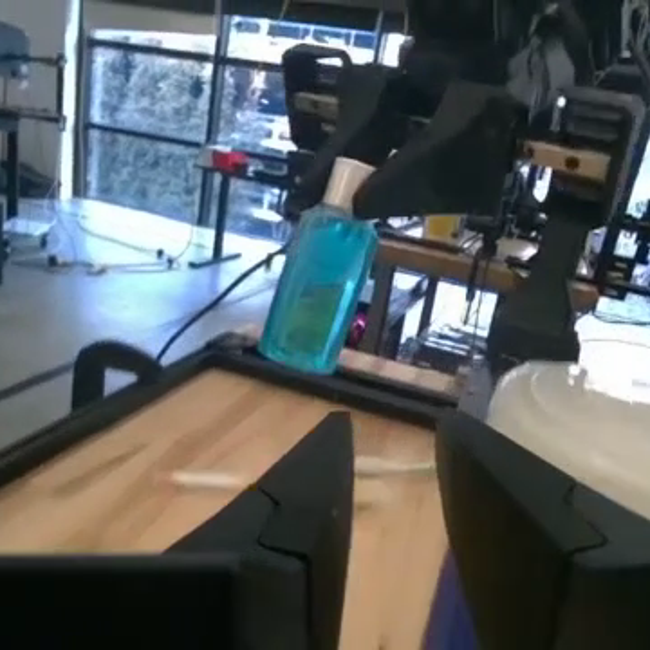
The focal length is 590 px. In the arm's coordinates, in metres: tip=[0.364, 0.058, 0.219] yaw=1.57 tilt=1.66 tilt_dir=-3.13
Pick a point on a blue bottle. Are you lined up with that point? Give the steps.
Blue bottle: at (316, 289)
Where the gripper would land if lowered vertically: below the picture
Gap right in the picture ≈ -0.022 m
Gap up in the picture ≈ 0.138 m
Picture right, in the arm's axes = (cos(yaw), sin(yaw)) = (cos(1.57), sin(1.57)) = (0.001, 1.000)
Picture up, in the arm's axes = (-sin(yaw), cos(yaw)) = (-1.000, 0.001)
Move = gap right * picture right + gap up * picture up = -0.022 * (0.001, 1.000) + 0.138 * (-1.000, 0.001) = (-0.138, -0.022) m
Goal = tip + move = (0.364, 0.058) + (-0.138, -0.022) = (0.226, 0.036) m
Length of the move = sqrt((-0.138)^2 + (-0.022)^2) = 0.140 m
Lined up (within 0.02 m)? 0.140 >= 0.02, so no
